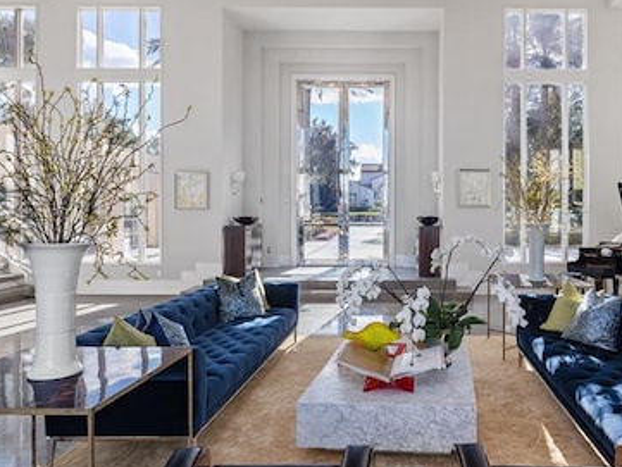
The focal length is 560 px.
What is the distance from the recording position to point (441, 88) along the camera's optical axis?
878 centimetres

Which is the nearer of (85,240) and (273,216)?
(85,240)

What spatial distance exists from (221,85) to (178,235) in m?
2.47

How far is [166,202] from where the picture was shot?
944 cm

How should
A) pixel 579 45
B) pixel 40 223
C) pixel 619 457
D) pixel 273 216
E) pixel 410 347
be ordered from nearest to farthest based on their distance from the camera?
pixel 619 457 → pixel 40 223 → pixel 410 347 → pixel 579 45 → pixel 273 216

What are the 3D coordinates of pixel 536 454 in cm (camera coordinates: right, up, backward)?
(126, -123, -304)

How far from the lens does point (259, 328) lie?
4.66 meters

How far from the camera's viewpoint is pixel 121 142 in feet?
9.54

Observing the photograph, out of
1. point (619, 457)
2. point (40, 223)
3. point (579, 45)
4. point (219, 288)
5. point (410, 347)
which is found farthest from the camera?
point (579, 45)

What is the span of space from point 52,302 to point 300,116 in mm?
8416

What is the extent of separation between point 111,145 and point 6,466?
1948mm

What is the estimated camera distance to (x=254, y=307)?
203 inches

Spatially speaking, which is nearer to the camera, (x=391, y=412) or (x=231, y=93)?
(x=391, y=412)

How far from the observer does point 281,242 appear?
10.5m

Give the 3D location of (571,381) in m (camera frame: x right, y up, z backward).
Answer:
(1.46, -0.84, -3.02)

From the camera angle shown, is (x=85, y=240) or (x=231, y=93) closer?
(x=85, y=240)

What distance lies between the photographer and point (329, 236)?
10.7 m

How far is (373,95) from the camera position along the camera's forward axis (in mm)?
10344

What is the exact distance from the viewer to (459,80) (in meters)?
8.58

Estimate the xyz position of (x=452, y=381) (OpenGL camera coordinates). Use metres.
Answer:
(0.83, -0.86, -3.23)

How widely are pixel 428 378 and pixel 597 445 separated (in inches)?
40.9

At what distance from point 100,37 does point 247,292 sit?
6.59 metres

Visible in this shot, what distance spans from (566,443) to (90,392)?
2.50 metres
